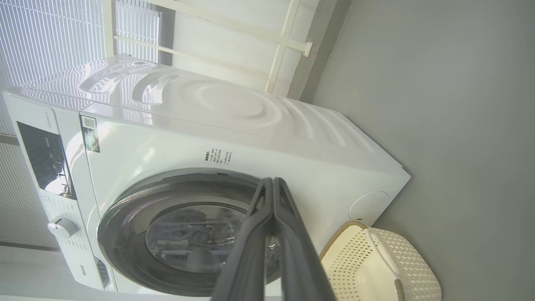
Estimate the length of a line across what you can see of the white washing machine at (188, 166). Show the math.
True size ≈ 98.8 cm
Endpoints: (47, 215), (341, 114)
Size in pixels = √((341 - 47)² + (215 - 114)²) = 311 px
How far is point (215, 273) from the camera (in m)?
0.653
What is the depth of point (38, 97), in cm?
34.8
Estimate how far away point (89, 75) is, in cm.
47.8
